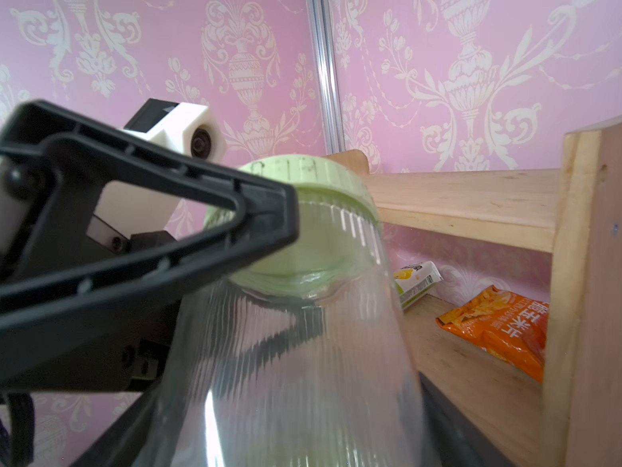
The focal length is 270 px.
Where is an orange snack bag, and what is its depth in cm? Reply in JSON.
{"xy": [500, 320], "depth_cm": 33.9}
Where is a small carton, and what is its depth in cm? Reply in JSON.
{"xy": [416, 278], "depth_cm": 47.8}
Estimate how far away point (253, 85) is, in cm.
60.3
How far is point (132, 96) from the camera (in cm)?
50.1
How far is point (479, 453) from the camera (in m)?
0.061
